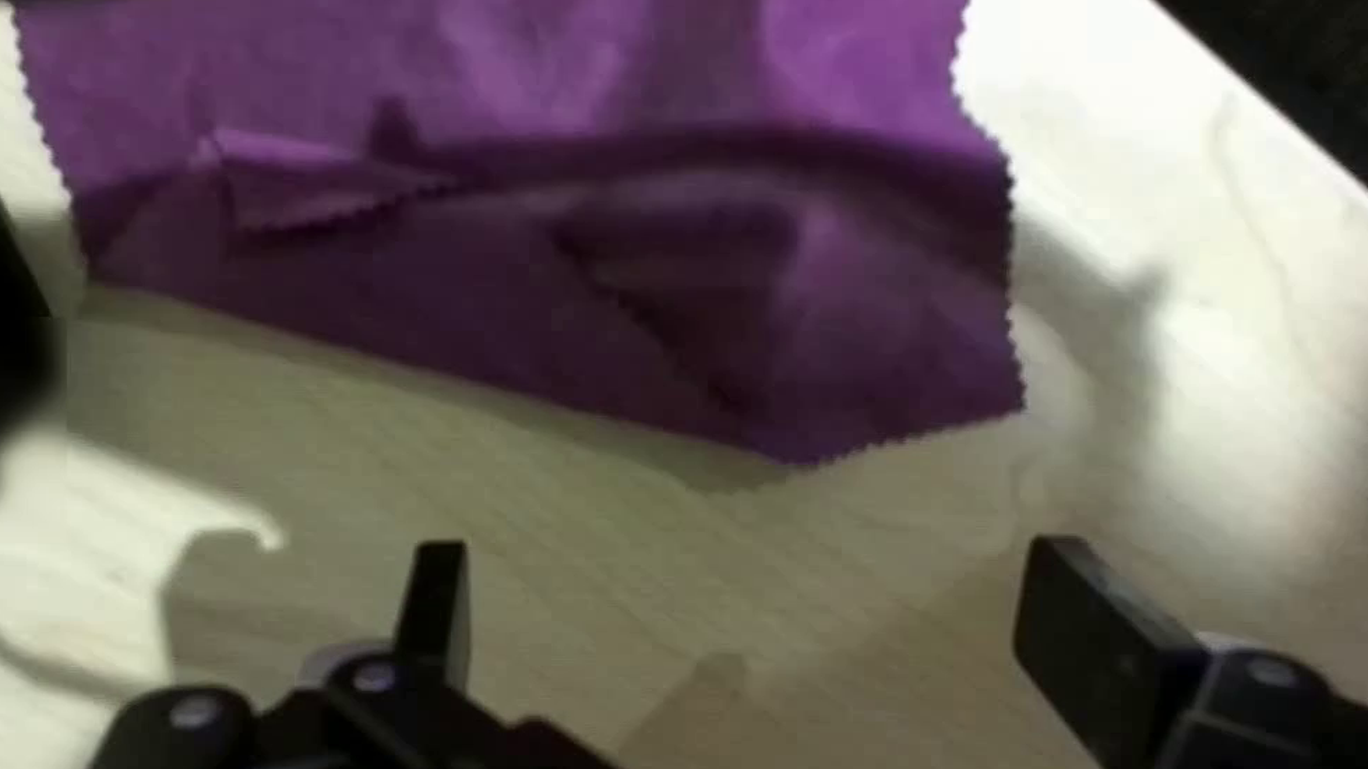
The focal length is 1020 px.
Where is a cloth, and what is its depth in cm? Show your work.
Position in the image: (616, 191)
Edge pixels: (77, 218), (1008, 218)
Span in pixels = 1008 - 77 = 931 px
Real span ≈ 17.3 cm
Distance from the camera = focal length · real span / span in pixels = 1020 · 17.3 / 931 = 19.0 cm
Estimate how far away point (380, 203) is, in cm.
18.9
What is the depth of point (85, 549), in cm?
22.0
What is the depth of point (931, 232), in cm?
18.8
